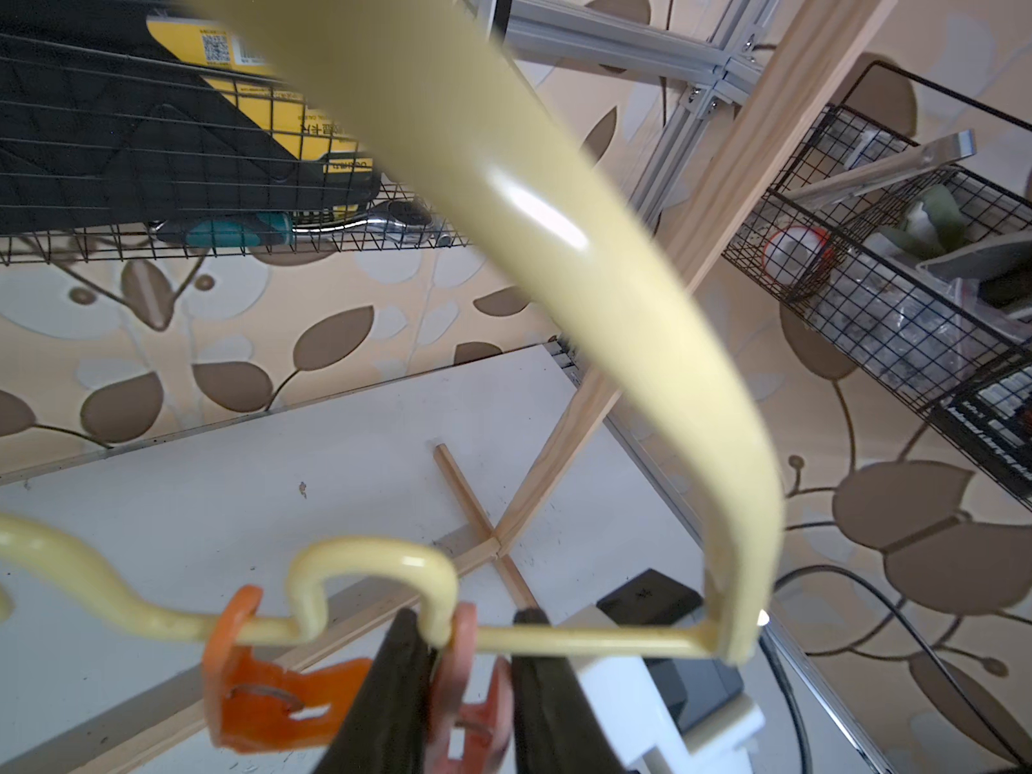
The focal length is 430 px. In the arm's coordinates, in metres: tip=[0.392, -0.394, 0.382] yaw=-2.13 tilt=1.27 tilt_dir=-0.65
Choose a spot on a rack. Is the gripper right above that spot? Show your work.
Rack: at (965, 375)
Spot straight below the gripper: (471, 630)
Error right in the picture ≈ 0.345 m
Error up in the picture ≈ 0.176 m
Picture right, in the arm's axes = (cos(yaw), sin(yaw)) = (cos(-2.13), sin(-2.13)) = (-0.531, -0.848)
Picture up, in the arm's axes = (-sin(yaw), cos(yaw)) = (0.848, -0.531)
Move = error right × picture right + error up × picture up = 0.345 × (-0.531, -0.848) + 0.176 × (0.848, -0.531) = (-0.034, -0.386) m
New position = tip + move = (0.392, -0.394) + (-0.034, -0.386) = (0.358, -0.780) m
Distance to move = √((-0.034)² + (-0.386)²) = 0.387 m
Lined up (within 0.02 m)? 0.387 ≥ 0.02, so no
